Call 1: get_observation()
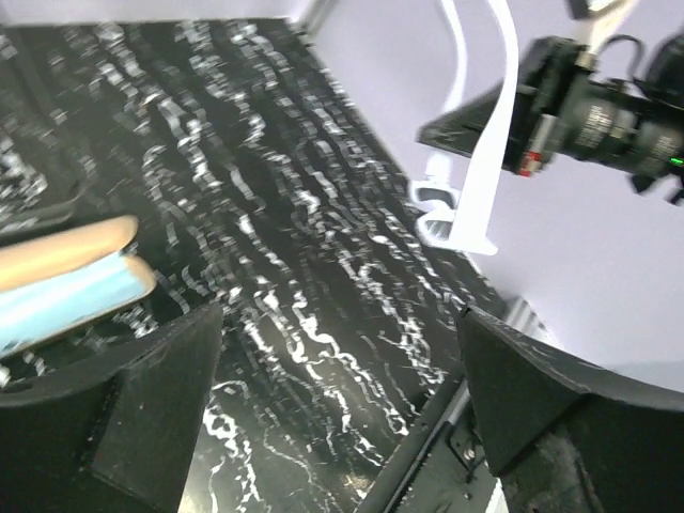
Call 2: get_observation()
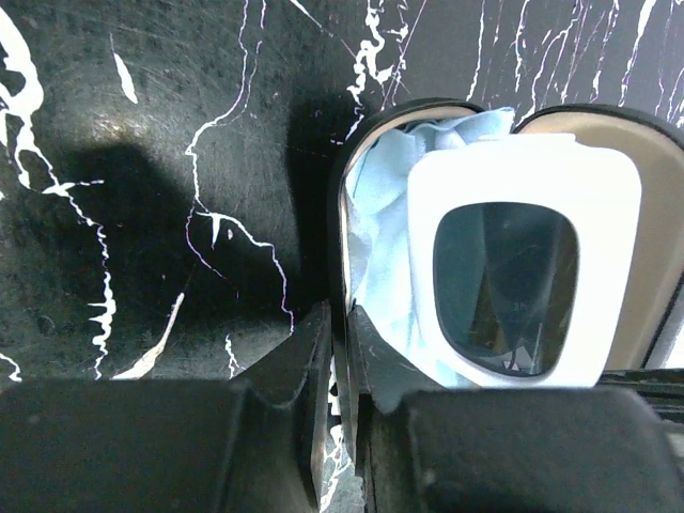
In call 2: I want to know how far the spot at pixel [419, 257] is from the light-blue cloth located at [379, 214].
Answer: 0.027 m
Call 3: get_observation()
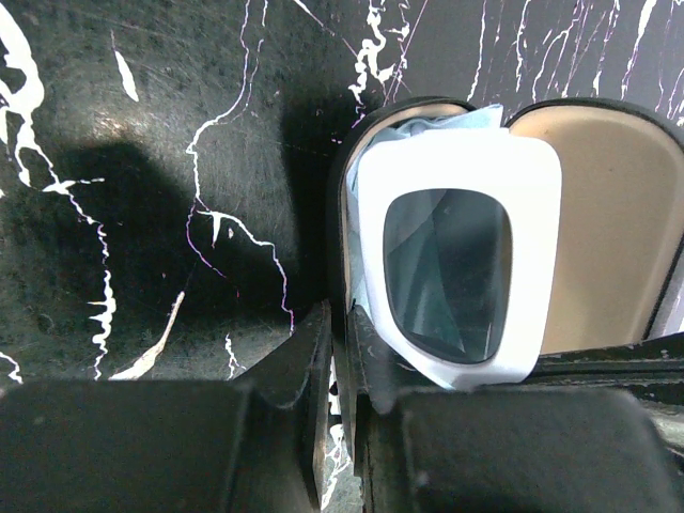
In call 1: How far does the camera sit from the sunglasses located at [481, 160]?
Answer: 0.237 m
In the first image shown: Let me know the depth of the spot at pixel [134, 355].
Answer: 0.093 m
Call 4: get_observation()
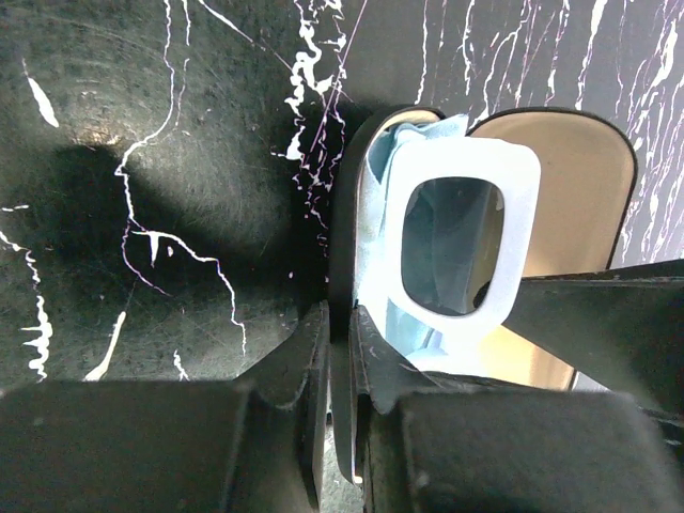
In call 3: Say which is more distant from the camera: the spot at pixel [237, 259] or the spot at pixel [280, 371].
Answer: the spot at pixel [237, 259]
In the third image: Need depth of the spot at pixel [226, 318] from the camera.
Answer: 0.130 m
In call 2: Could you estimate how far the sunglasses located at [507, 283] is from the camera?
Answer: 0.098 m
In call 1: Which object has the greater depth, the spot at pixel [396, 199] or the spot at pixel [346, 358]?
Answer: the spot at pixel [396, 199]
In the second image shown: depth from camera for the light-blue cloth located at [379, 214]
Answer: 0.125 m
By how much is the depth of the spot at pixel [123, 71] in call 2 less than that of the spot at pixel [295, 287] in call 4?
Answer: 0.062 m
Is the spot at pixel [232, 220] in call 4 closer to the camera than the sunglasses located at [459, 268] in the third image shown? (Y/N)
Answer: N
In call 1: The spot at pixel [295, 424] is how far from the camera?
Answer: 0.482 m
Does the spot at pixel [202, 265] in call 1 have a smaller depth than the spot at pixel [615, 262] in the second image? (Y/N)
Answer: N
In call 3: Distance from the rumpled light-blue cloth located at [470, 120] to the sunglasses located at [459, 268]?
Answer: 0.045 m
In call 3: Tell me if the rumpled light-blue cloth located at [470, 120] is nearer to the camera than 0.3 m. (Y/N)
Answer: Y
